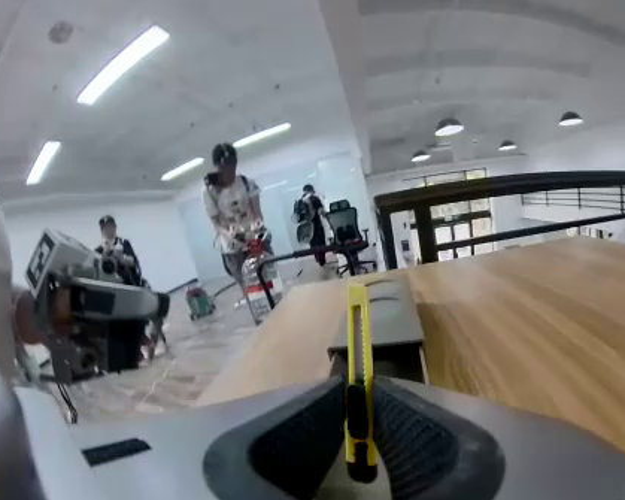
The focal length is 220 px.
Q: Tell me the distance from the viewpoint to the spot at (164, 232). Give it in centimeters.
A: About 617.6 centimeters
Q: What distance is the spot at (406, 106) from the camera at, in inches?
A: About 171.6 inches
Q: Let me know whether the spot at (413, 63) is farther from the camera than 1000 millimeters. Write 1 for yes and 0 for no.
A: 1
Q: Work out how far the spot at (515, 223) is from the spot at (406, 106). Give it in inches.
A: About 213.8 inches
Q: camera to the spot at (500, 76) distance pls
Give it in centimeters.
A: About 296.4 centimeters
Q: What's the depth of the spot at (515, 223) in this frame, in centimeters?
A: About 569.6 centimeters
